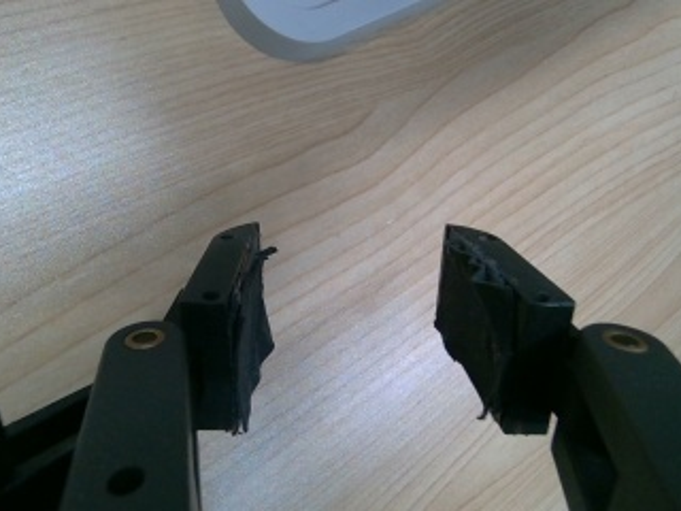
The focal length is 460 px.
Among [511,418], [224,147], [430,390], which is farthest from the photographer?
[430,390]

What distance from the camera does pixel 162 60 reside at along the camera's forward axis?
0.12m

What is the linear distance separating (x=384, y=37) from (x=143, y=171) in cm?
8.9

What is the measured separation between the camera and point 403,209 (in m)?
0.15

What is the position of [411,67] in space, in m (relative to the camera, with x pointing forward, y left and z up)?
(0.157, -0.024, 0.063)

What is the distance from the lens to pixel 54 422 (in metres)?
0.06

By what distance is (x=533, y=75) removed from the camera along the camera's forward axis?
0.18m

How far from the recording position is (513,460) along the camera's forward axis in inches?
6.95

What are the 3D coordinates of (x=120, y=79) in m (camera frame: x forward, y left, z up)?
(0.113, 0.056, 0.045)

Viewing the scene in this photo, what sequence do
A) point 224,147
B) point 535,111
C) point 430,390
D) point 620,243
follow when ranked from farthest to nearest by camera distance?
point 620,243, point 535,111, point 430,390, point 224,147

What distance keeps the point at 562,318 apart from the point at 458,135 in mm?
103

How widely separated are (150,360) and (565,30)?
204mm

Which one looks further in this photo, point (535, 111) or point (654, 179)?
point (654, 179)

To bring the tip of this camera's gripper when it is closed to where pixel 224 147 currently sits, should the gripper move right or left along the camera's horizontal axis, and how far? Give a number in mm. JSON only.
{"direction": "left", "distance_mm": 34}

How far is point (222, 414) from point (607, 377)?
0.06 m

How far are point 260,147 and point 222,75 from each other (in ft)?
0.07

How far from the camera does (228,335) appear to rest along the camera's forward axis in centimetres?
7.3

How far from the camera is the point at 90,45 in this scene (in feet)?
0.36

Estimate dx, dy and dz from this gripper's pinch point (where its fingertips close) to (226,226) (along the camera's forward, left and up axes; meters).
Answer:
(0.014, 0.033, 0.010)

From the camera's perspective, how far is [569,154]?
19.3 cm

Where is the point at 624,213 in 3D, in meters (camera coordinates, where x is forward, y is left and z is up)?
(0.209, -0.123, 0.018)

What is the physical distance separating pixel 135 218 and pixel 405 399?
0.331 ft

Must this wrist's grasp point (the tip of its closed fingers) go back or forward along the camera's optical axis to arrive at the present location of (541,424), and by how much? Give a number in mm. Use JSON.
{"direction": "back", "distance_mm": 28}

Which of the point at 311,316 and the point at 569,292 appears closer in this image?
the point at 311,316

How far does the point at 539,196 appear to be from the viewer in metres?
0.18

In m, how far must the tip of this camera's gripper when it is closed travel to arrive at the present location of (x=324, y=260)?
0.03
